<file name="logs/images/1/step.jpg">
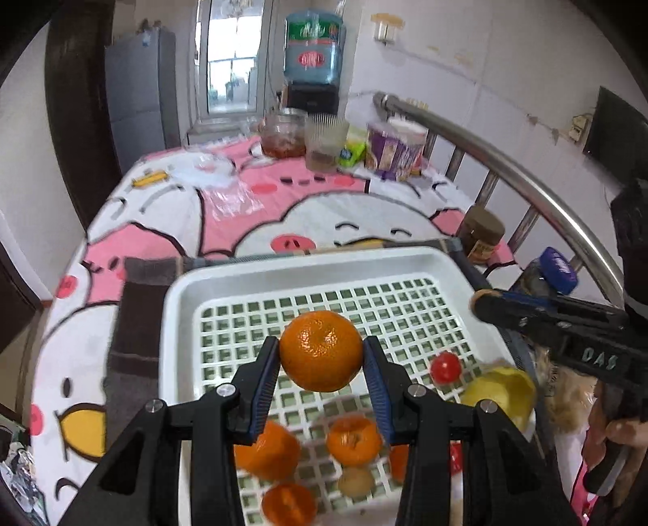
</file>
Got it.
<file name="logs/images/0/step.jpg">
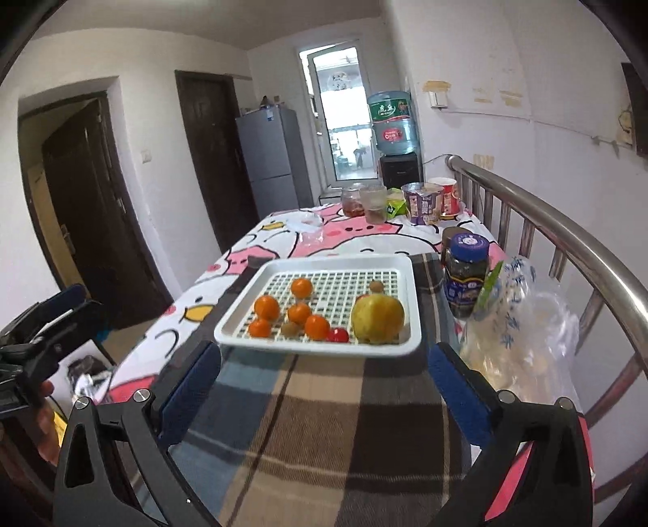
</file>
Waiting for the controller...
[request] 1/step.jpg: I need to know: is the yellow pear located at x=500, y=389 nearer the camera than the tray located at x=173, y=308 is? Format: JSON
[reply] {"result": true}
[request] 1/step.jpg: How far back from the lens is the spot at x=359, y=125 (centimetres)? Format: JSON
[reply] {"result_cm": 93.9}
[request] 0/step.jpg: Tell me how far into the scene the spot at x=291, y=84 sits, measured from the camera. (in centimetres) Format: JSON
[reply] {"result_cm": 235.8}
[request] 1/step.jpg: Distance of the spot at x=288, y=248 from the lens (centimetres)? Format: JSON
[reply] {"result_cm": 31.2}
